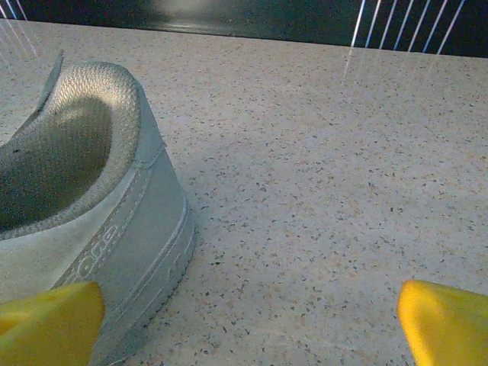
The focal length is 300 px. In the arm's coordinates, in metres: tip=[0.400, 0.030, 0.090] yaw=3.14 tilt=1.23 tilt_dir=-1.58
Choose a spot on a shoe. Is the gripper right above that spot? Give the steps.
Shoe: pixel (94, 203)
Spot straight below the gripper: (245, 363)
Error right in the image ≈ -0.055 m
Error up in the image ≈ 0.029 m
Image right, in the arm's axes = (cos(yaw), sin(yaw)) = (cos(3.14), sin(3.14)) = (-1.000, 0.002)
Image up, in the arm's axes = (-sin(yaw), cos(yaw)) = (-0.002, -1.000)
Move = error right × image right + error up × image up = -0.055 × (-1.000, 0.002) + 0.029 × (-0.002, -1.000) = (0.055, -0.029) m
Target = tip + move = (0.400, 0.030) + (0.055, -0.029) = (0.455, 0.001) m
Distance to move = √(0.055² + (-0.029)²) = 0.062 m
Lined up (within 0.02 m)? 0.062 ≥ 0.02, so no
